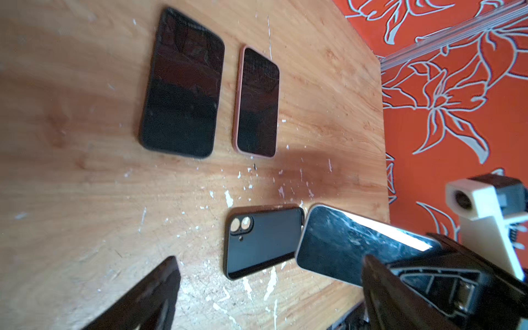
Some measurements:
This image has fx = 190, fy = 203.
<question>Would turning the camera left reduce the error in centring the phone?</question>
<answer>no</answer>
<question>Suppose I mirror this picture across its horizontal axis. Would the phone then appear on the left or right?</question>
<answer>right</answer>
